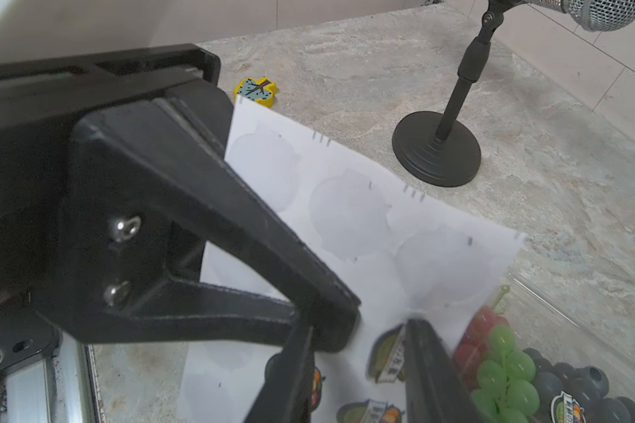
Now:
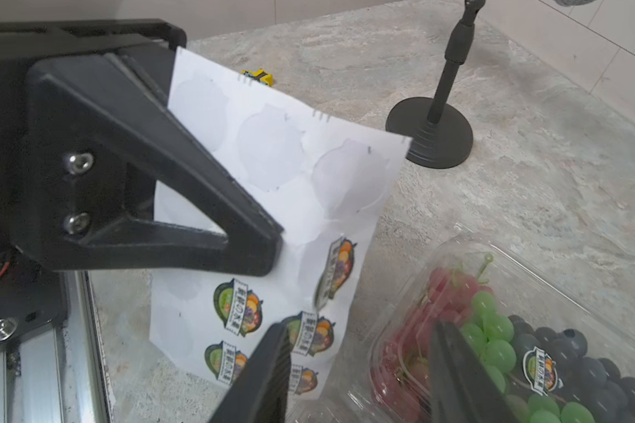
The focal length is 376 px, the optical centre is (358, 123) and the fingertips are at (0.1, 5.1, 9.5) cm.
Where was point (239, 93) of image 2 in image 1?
[313, 152]
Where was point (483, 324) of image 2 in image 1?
[502, 361]
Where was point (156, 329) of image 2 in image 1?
[187, 398]
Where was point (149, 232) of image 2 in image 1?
[196, 296]
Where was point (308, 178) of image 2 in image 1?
[392, 258]
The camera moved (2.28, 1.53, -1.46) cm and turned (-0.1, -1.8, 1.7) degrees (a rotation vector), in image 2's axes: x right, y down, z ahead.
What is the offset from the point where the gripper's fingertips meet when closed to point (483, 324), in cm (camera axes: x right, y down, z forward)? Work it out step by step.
In image 1: (502, 361)
Lens distortion: small
Corrected for the turn = (502, 361) rotated by (0.1, 1.8, -1.7) degrees = (523, 359)
Parallax in x = 523 - 483 = 40 px
Pixels from centre = 523 - 358 = 165 px
Depth = (focal length * move right - pixels from centre * move ahead) / parallax = (376 * 2.28 - 165 * (-1.46)) / 40 = (857.28 - (-240.9)) / 40 = 1098.18 / 40 = 27.5 cm
Right of the camera: about 9.2 cm
Down from the camera: about 13.6 cm
From the fingertips = (right, down, depth) - fingertips = (9.2, 13.6, 27.5) - (0.1, 5.1, 9.5) = (9.1, 8.5, 18.0) cm
Would closing now pinch that exact spot? no
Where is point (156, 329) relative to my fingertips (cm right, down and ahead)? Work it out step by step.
In image 1: (187, 398)
Lens distortion: small
Corrected for the turn = (187, 398) rotated by (0.1, 1.8, -1.7) degrees = (209, 398)
Parallax in y = 398 - 329 = 69 px
Pixels from centre = 398 - 123 = 275 px
Depth = (focal length * move down - pixels from centre * move ahead) / parallax = (376 * 1.53 - 275 * (-1.46)) / 69 = (575.28 - (-401.5)) / 69 = 976.78 / 69 = 14.2 cm
Right of the camera: about -7.6 cm
Down from the camera: about 7.2 cm
From the fingertips = (right, down, depth) - fingertips = (-7.6, 7.2, 14.2) - (0.1, 5.1, 9.5) = (-7.7, 2.1, 4.7) cm
Would closing now pinch that exact spot? no
